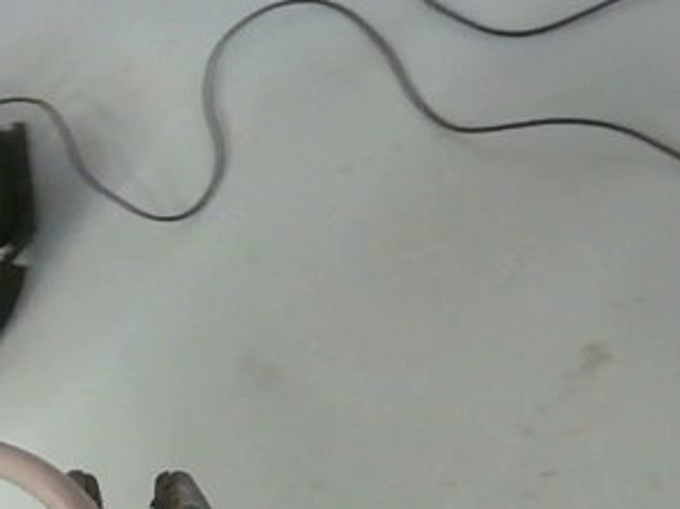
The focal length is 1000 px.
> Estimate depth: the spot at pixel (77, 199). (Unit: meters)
The spot at pixel (77, 199) sits about 0.563 m away.
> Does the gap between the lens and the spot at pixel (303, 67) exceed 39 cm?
yes
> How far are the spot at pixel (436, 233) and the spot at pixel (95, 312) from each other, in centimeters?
It comes to 18.1 cm.
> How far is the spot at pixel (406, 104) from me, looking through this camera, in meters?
Maybe 0.520 m.
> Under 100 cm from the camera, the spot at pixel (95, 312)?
yes
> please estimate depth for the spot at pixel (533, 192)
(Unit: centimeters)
It's roughly 47.3 cm from the lens.
